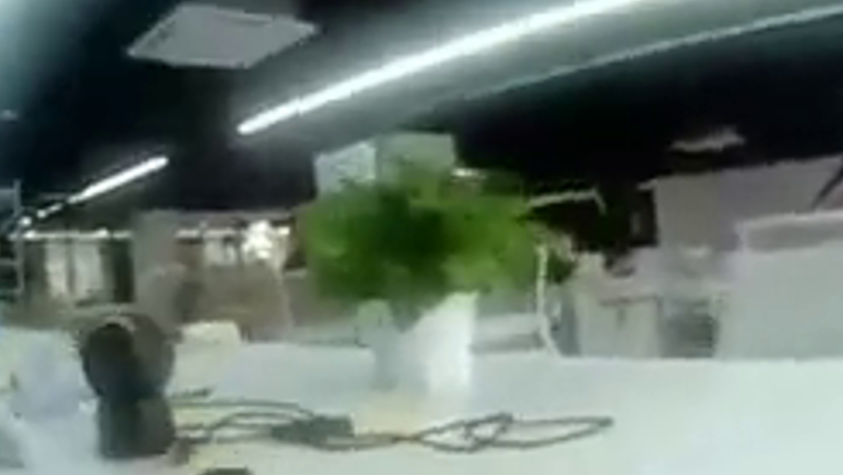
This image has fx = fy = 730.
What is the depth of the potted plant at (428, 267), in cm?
98.3
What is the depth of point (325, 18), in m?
4.490
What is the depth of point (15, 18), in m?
3.983
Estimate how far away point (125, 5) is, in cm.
403.5
